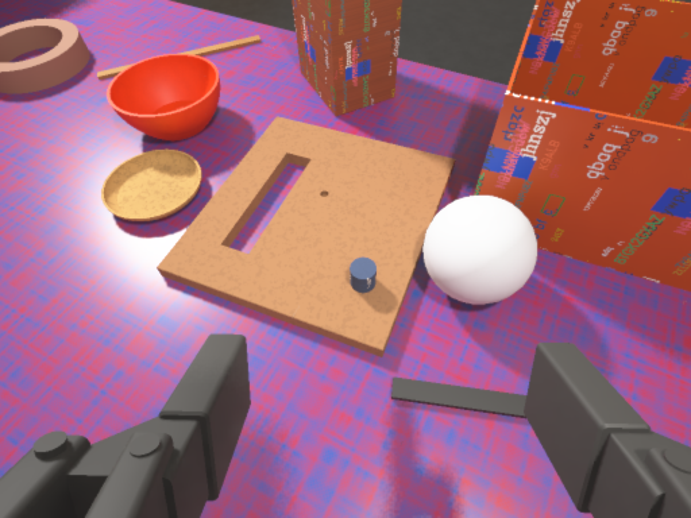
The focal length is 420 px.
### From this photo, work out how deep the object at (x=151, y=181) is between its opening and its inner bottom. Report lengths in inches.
0.3 in

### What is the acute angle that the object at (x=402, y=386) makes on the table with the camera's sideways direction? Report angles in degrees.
9°

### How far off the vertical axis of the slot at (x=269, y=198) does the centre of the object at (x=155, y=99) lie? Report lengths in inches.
5.8 in

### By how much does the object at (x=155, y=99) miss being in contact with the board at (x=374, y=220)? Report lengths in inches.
1.9 in

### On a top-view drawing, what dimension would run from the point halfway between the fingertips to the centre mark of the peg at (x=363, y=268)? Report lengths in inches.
4.3 in

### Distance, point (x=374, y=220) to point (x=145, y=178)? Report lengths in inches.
7.7 in

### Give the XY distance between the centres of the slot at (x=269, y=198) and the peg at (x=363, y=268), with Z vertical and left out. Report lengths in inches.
4.1 in

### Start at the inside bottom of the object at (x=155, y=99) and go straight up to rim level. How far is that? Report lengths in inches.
1.4 in

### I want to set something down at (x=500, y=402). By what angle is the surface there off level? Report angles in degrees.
0°

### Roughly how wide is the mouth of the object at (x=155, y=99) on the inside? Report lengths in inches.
3.5 in

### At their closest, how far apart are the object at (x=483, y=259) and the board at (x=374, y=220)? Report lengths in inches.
0.3 in

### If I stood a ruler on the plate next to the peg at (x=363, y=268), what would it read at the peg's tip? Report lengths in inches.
0.6 in

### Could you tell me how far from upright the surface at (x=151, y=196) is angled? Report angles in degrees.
90°

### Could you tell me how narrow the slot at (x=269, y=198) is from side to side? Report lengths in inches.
0.9 in

